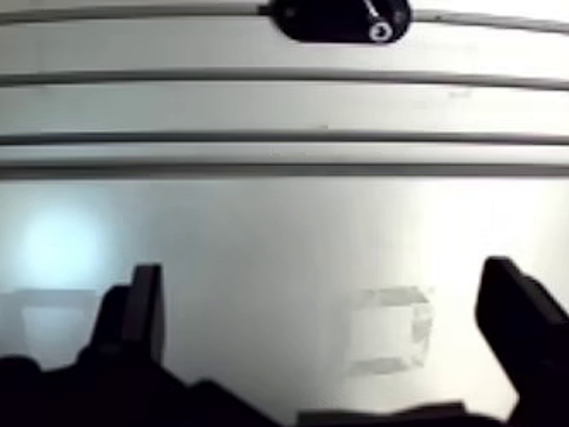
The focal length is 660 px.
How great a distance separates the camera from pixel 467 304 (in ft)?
1.982

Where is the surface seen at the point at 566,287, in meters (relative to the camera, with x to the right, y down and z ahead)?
(0.283, 0.074, 0.610)

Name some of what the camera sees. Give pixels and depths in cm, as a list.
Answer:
- black oval holder (342, 12): 46.8 cm
- table (170, 224): 53.0 cm

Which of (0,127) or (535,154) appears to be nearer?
(0,127)

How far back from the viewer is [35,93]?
47.8cm

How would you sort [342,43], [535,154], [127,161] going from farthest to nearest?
[535,154] > [127,161] > [342,43]

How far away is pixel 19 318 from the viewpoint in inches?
21.74

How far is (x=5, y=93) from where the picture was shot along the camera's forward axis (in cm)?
47.5

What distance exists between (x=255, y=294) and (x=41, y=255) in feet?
0.615

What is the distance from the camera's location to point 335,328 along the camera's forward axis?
1.961 feet

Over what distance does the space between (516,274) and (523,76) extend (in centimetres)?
41.0

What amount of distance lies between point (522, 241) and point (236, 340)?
27.8 cm

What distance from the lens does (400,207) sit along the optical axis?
1.808 ft

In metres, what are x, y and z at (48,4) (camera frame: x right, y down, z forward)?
(-0.174, -0.157, 0.450)

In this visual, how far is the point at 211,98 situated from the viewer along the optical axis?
1.634ft

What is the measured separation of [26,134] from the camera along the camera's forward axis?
49.5 cm

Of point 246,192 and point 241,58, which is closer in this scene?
point 241,58

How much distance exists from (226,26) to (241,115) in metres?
0.072
